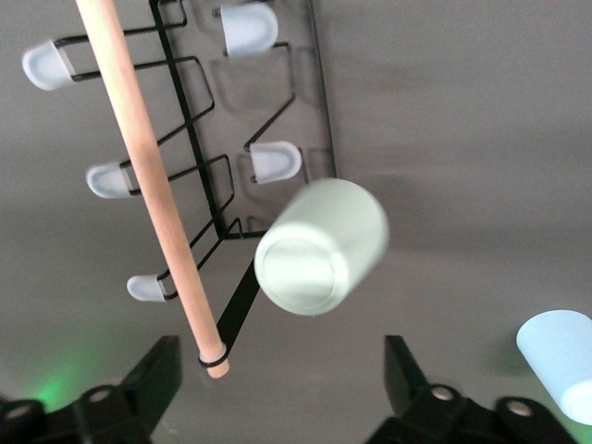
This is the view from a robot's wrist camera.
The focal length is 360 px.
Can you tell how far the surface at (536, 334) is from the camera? 36.0 cm
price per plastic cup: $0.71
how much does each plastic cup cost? each plastic cup costs $0.71.
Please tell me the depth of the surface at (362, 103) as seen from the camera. 30.6 cm
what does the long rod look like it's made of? wood
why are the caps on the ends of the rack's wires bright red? they aren't red, the caps are white or clear.
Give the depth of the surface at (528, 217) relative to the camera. 32.8 cm
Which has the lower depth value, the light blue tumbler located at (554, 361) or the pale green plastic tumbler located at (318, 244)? the pale green plastic tumbler
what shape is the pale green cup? a slightly tapered cylinder
